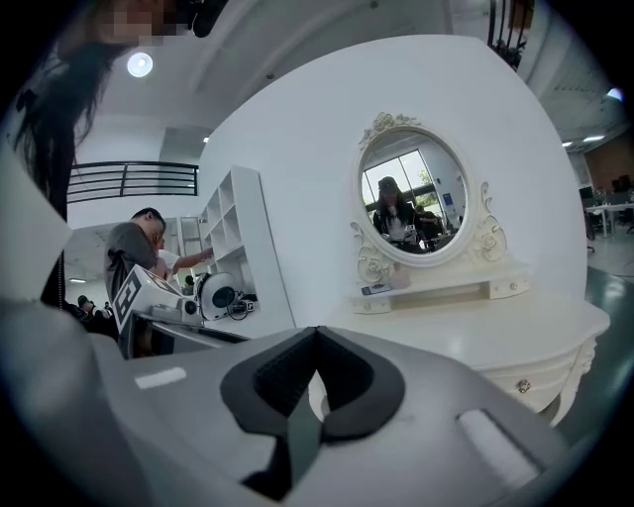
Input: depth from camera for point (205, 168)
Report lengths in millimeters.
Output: 2126 millimeters
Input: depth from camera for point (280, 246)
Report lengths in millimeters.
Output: 1093 millimeters
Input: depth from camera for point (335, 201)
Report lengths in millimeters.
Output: 763 millimeters
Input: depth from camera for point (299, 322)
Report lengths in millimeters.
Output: 1100 millimeters
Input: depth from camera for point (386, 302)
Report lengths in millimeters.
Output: 547 millimeters
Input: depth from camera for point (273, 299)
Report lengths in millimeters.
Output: 1042 millimeters
